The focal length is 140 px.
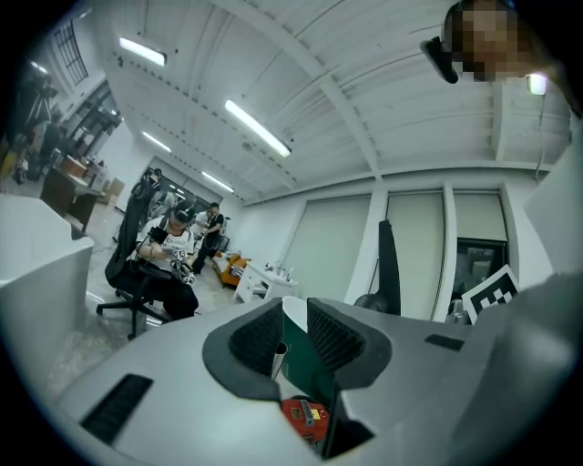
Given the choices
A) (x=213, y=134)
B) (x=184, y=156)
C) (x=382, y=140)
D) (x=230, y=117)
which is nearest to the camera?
(x=382, y=140)

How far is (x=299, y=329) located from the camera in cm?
100.5

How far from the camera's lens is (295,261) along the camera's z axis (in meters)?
2.652

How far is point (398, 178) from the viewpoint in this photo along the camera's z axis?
1.721m

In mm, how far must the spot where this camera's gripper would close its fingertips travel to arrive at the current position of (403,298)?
1839

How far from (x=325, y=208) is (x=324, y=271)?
1279 millimetres

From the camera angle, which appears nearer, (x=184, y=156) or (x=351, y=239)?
(x=351, y=239)

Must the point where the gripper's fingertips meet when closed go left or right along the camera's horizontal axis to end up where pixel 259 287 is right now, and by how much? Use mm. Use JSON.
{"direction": "left", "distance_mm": 527}

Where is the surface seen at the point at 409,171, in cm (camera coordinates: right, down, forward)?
(173.4, -88.5, 162.2)

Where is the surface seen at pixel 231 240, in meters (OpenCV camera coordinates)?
(-2.464, 0.417, 5.185)

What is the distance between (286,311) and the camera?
1203 mm

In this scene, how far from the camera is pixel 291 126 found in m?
1.865

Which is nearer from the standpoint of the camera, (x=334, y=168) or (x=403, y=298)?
(x=403, y=298)

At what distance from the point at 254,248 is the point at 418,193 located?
146.79 inches

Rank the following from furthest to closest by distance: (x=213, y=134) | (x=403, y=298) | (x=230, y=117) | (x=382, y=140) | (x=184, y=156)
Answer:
(x=184, y=156), (x=213, y=134), (x=230, y=117), (x=382, y=140), (x=403, y=298)

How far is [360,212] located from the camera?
2.169 metres

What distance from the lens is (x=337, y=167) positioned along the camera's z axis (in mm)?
2390

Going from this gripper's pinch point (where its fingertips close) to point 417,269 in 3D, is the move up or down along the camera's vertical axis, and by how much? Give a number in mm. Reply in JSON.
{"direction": "down", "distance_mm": 413}

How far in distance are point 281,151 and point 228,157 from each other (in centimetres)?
217.1

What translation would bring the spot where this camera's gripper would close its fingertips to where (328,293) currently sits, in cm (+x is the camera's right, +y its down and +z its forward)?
(50.4, 89.3, 180.8)

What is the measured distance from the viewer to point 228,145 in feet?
9.068

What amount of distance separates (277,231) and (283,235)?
30.0cm

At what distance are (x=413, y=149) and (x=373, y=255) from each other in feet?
5.080

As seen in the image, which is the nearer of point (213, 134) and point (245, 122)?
point (245, 122)

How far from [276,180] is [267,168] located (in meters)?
0.770

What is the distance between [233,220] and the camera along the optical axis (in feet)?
16.934

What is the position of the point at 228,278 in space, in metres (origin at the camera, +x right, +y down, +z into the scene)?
(-1.420, 1.056, 2.722)
